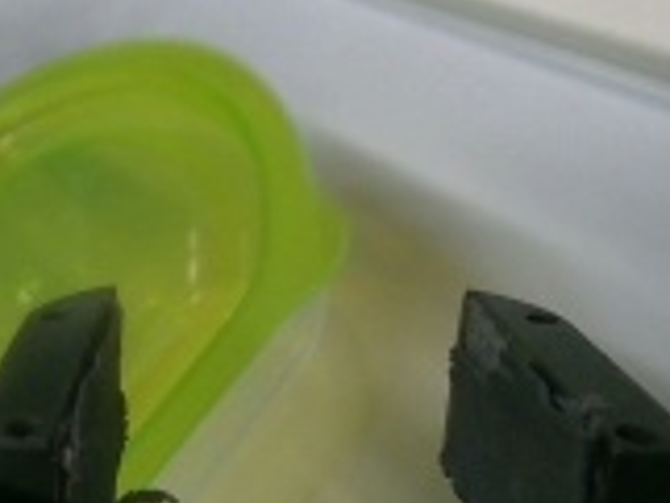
**Question:** From the camera, how far is the point at (409,147)?
**Answer:** approx. 21.3 cm

**Question:** Which of the two, the point at (251,39) or the tub at (68,218), is further from the camera?
**Answer:** the point at (251,39)

**Question:** What's the z-distance of the point at (27,168) from the camera?
**Answer:** approx. 17.3 cm

**Question:** Checking: how far is the point at (72,151) from my camera right now?
**Answer:** approx. 17.1 cm

**Question:** What's the z-distance of the point at (630,255) from the camera?
**Answer:** approx. 17.7 cm

**Question:** What's the depth to the point at (368,147)?
**Answer:** approx. 21.9 cm

